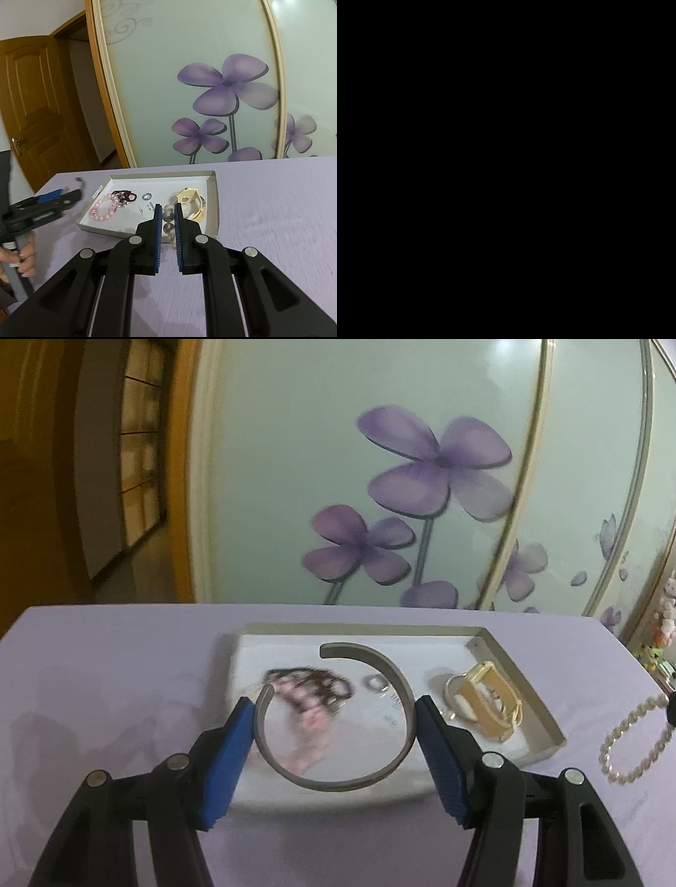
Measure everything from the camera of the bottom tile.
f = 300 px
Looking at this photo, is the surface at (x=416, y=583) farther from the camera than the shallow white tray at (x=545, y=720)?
Yes.
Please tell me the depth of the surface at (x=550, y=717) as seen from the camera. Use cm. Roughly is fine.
23
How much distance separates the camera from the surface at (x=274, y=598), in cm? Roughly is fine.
74
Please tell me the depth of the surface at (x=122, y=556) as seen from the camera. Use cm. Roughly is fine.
200
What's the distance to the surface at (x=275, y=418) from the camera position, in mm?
508
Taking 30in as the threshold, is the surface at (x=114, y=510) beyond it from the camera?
Yes.
